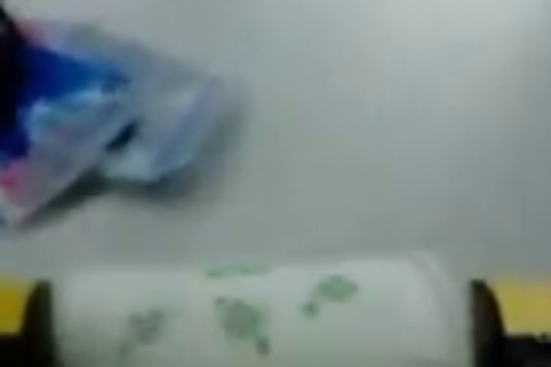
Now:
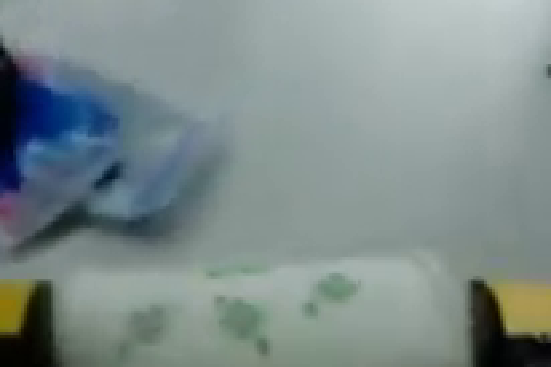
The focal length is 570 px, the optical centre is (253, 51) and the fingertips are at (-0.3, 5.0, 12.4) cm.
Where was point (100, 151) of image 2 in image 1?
[113, 109]
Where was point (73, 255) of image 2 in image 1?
[84, 234]
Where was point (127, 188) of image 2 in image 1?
[143, 149]
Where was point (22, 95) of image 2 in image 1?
[26, 59]
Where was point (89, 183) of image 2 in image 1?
[102, 145]
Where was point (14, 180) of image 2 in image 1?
[21, 147]
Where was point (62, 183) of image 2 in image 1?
[73, 147]
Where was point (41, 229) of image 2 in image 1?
[54, 196]
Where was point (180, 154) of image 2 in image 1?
[198, 112]
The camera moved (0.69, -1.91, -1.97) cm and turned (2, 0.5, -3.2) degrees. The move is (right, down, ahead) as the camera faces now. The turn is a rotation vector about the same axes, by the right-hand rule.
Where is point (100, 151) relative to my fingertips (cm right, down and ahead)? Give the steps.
In image 1: (113, 109)
Lens distortion: too large to triangulate
Depth by eye ≈ 32.3 cm
Right of the camera ≈ -9.0 cm
Down from the camera ≈ 5.9 cm
From the fingertips = (right, down, depth) - fingertips = (-9.0, 5.9, 32.3) - (-0.3, 5.0, 12.4) = (-8.7, 0.9, 19.9) cm
Between the fingers? no
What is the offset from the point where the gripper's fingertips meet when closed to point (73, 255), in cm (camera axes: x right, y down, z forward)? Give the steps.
In image 1: (84, 234)
Lens distortion: too large to triangulate
Depth by eye ≈ 30.0 cm
Right of the camera ≈ -10.3 cm
Down from the camera ≈ 11.7 cm
From the fingertips = (right, down, depth) - fingertips = (-10.3, 11.7, 30.0) - (-0.3, 5.0, 12.4) = (-10.0, 6.7, 17.6) cm
Between the fingers? no
